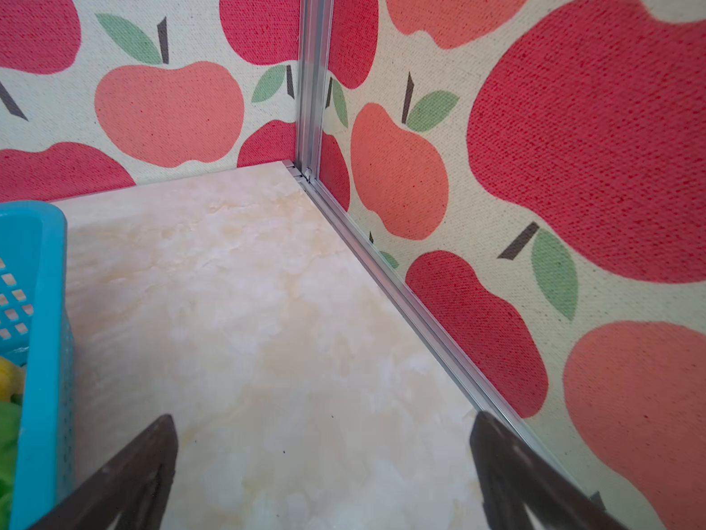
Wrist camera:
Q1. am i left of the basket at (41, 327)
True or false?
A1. False.

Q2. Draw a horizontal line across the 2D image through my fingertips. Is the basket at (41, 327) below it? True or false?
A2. False.

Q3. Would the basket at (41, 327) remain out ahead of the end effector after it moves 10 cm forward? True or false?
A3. False.

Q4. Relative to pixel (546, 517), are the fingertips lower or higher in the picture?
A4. Higher.

